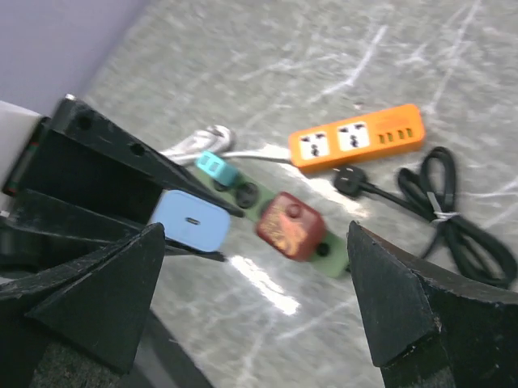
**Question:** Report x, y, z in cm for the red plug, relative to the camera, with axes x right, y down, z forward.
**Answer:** (2.6, 3.5, 32.8)

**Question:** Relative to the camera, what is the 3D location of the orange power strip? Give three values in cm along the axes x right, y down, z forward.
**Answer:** (15.2, -7.2, 37.7)

